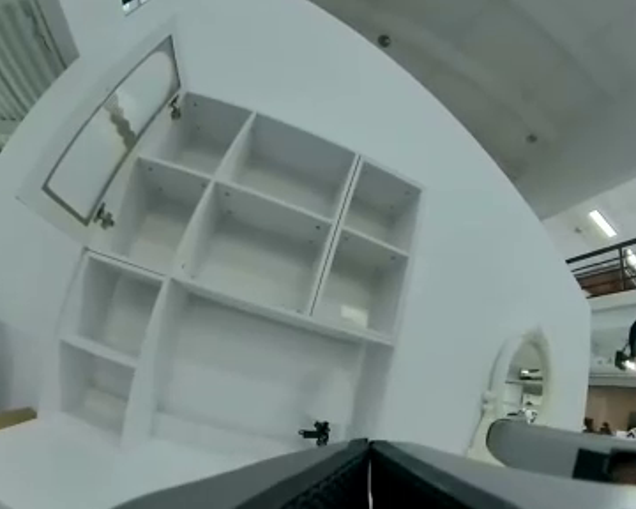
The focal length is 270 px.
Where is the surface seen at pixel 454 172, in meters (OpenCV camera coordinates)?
(0.792, -0.519, 1.461)

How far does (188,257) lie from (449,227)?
3.931ft

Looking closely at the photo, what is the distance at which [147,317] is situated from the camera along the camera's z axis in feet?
2.901

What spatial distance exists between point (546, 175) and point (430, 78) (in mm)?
2596

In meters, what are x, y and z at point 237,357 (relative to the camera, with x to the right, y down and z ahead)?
(-0.301, 0.364, 0.919)

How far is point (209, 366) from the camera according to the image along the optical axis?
2.915 ft

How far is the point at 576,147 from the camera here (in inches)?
126.30

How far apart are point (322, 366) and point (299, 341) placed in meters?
0.131

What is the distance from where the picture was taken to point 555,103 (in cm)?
306.4

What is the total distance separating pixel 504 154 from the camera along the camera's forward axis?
4.069 metres

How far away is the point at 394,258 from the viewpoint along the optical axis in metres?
0.966

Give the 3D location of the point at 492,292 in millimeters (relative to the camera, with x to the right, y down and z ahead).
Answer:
(937, 181, 1243)

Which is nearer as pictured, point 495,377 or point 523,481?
point 523,481

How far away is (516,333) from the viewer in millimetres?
1174

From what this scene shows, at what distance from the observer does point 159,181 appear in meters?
0.937

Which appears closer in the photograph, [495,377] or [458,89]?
[495,377]

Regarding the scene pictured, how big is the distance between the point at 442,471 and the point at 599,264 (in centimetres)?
484.2

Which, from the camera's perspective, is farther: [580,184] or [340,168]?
[580,184]

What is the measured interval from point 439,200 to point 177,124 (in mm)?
1252

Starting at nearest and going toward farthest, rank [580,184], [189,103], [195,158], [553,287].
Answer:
[189,103] → [195,158] → [553,287] → [580,184]

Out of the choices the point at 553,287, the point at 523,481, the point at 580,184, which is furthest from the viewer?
the point at 580,184

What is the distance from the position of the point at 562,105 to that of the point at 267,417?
546.9cm

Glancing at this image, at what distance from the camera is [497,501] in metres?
0.040
